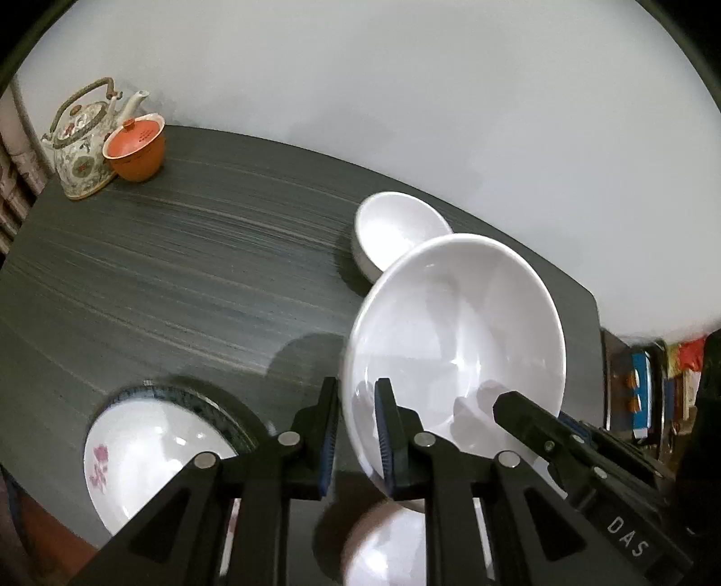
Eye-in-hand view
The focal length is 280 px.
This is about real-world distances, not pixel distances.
Compute the norm of the vector from the spot at pixel (548,346) to the spot at pixel (408,424).
0.096m
Compute the norm of the vector from the spot at pixel (417,133) to the spot at pixel (577,391).
0.490m
Compute the norm of the vector from the spot at pixel (218,409) to the spot at pixel (528,112).
0.472m
Tell me the distance from the camera to the spot at pixel (528,112).
0.234m
what depth is the spot at pixel (417,133) at
0.308m
Estimate the camera's range to the spot at pixel (558,118).
0.223m
What distance separates the spot at pixel (577,391) from the camera?
0.358m
Quick one: depth of the spot at pixel (408,424)?
0.081m
